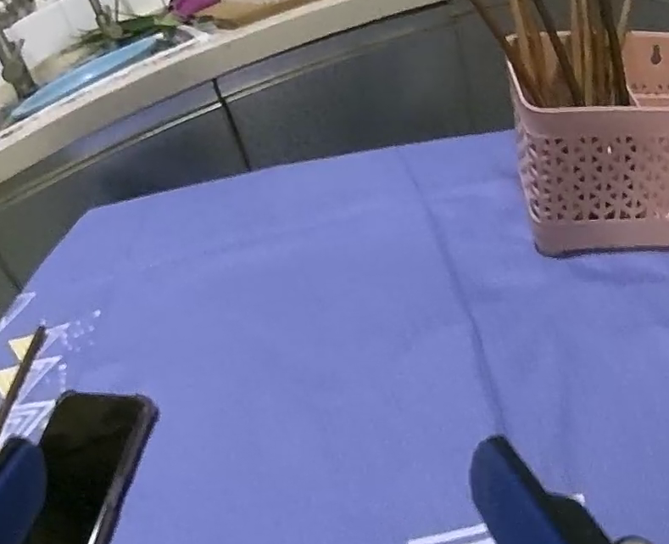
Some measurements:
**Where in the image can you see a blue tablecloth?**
<316, 320>

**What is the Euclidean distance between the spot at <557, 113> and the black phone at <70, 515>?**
35.0 centimeters

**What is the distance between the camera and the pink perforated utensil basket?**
27.3 centimeters

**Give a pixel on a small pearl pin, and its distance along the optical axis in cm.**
There isn't a small pearl pin in this view.

